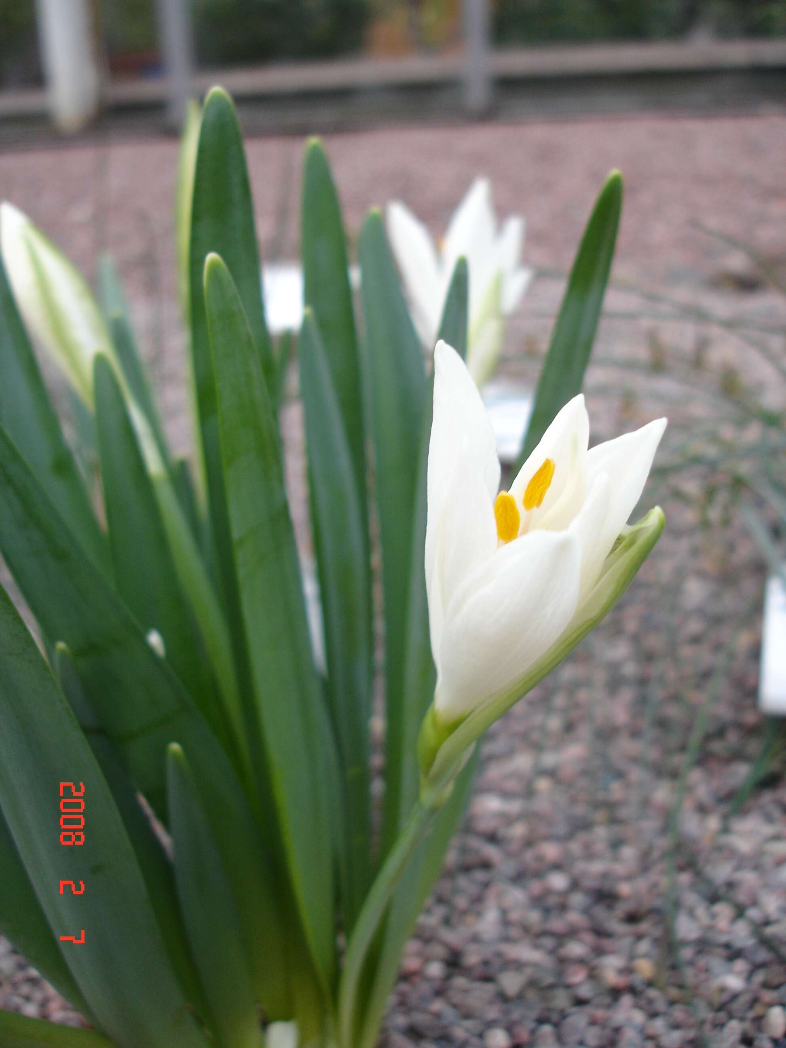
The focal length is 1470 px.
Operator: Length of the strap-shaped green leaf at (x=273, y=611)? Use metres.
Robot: 0.105
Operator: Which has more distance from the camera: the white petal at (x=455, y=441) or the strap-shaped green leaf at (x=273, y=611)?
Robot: strap-shaped green leaf
